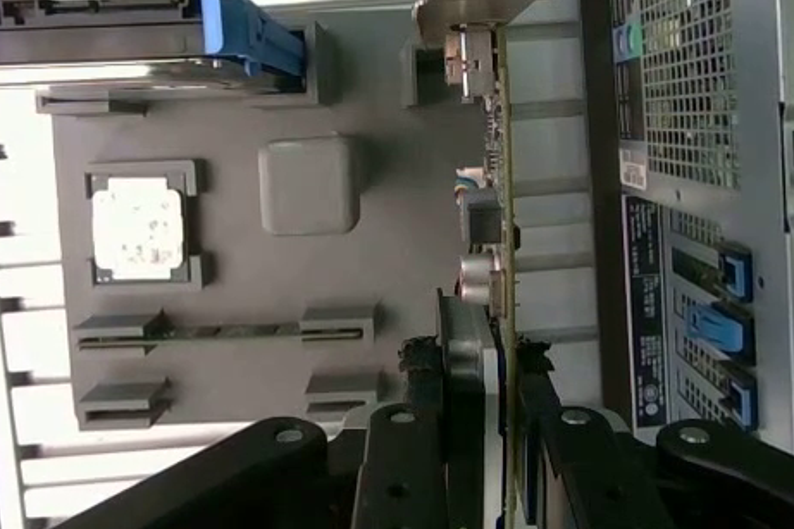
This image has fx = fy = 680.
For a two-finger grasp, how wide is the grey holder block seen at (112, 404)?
0.022 meters

